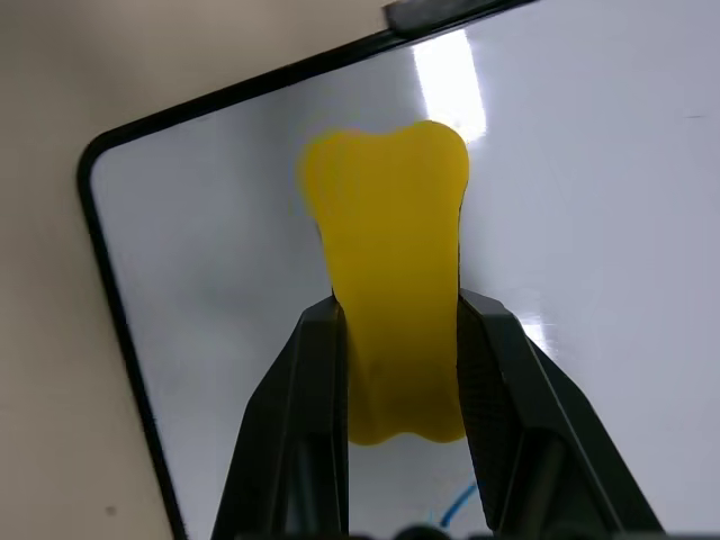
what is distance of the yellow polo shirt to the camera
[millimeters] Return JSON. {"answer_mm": null}
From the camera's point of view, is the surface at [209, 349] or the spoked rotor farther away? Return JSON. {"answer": null}
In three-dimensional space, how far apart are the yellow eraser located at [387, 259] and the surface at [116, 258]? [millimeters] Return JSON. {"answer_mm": 83}
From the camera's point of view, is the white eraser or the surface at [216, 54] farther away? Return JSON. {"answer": null}
